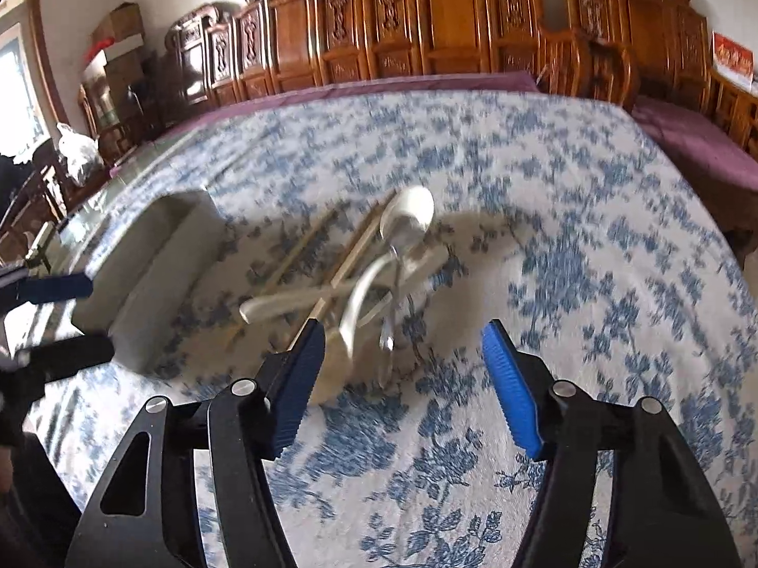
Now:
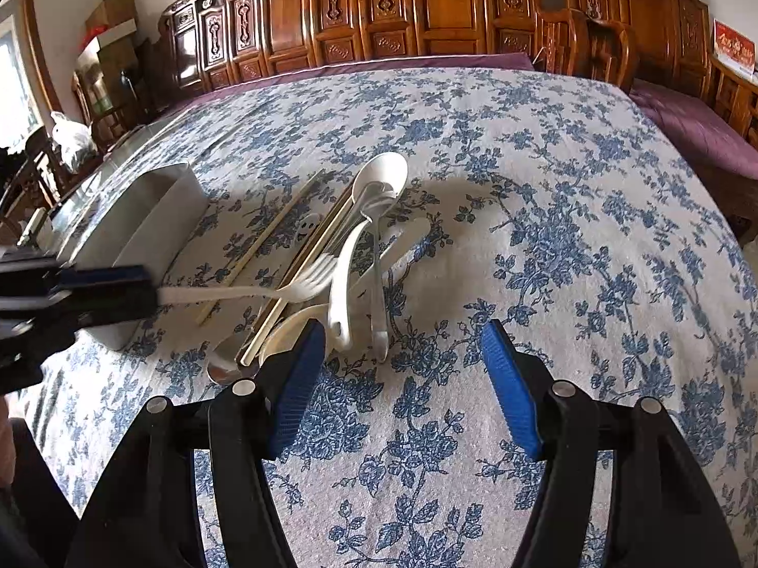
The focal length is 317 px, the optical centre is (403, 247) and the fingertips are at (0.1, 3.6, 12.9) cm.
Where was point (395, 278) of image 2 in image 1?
[416, 307]
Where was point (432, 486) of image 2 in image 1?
[455, 497]
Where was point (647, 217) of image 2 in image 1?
[649, 241]
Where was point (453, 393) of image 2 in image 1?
[473, 413]
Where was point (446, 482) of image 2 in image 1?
[468, 493]
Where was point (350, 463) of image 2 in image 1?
[379, 479]
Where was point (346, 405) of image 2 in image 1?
[374, 426]
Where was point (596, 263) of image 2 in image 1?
[601, 288]
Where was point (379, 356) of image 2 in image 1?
[403, 380]
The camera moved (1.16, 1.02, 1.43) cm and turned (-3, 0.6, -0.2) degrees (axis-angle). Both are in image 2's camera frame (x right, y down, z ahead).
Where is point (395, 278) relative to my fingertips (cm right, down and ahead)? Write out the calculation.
In image 1: (416, 307)
Lens distortion: small
With the camera's turn undone = (416, 307) rotated by (3, -0.6, 0.2) degrees = (412, 290)
Shift in x = 412 - 395 = 17 px
Pixels from centre = 412 - 403 = 9 px
Depth = (focal length * move right - pixels from centre * move ahead) / shift = (317 * 1.16 - 9 * 1.43) / 17 = (367.72 - 12.87) / 17 = 354.85 / 17 = 20.9 cm
Right of the camera = (x - centre x) * depth / focal length = (395 - 403) * 20.9 / 317 = -0.5 cm
Down from the camera = (y - centre y) * depth / focal length = (278 - 247) * 20.9 / 317 = 2.0 cm
From the fingertips = (right, down, depth) - fingertips = (-0.5, 2.0, 20.9) - (0.1, 3.6, 12.9) = (-0.6, -1.6, 8.0) cm
Between the fingers? no
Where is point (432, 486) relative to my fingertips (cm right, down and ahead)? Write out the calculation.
In image 1: (455, 497)
Lens distortion: too large to triangulate
Depth ≈ 12.0 cm
Right of the camera ≈ 1.4 cm
Down from the camera ≈ 11.5 cm
From the fingertips = (right, down, depth) - fingertips = (1.4, 11.5, 12.0) - (0.1, 3.6, 12.9) = (1.3, 7.9, -0.9) cm
Between the fingers? no
